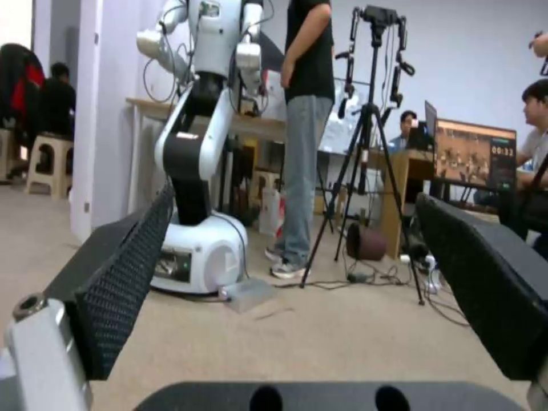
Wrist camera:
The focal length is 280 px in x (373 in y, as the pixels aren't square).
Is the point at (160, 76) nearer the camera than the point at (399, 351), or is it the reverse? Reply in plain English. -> The point at (399, 351) is the nearer one.
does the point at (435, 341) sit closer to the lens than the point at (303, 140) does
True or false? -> True
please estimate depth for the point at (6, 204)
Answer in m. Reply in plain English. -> I'd estimate 2.00 m.
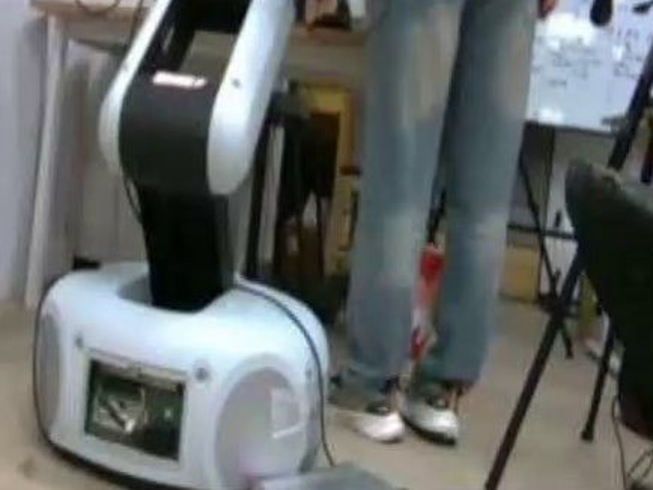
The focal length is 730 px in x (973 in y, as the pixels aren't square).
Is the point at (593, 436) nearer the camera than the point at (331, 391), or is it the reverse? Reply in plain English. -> The point at (331, 391) is the nearer one.
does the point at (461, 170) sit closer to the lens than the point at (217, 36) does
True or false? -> False
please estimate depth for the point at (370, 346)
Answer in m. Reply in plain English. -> I'd estimate 1.60 m.
